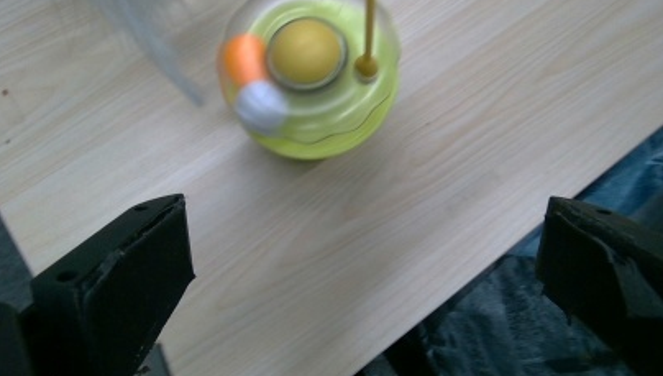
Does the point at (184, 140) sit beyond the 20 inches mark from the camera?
no
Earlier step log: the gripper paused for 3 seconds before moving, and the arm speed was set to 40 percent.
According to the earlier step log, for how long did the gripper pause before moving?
The gripper paused for 3 seconds before moving.
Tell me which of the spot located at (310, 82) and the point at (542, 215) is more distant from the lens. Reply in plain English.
I think the point at (542, 215).
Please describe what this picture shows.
The picture shows a light wooden surface seen from above, with a round, lime-green and partly transparent object holding a yellow dome, an orange and white part and a thin yellow stick, while two black gripper fingers appear at the lower edges.
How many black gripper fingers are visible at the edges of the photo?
Two black gripper fingers are visible.
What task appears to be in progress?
The gripper appears to be open above the table, possibly to approach or handle the round green object, although the exact task is not certain.
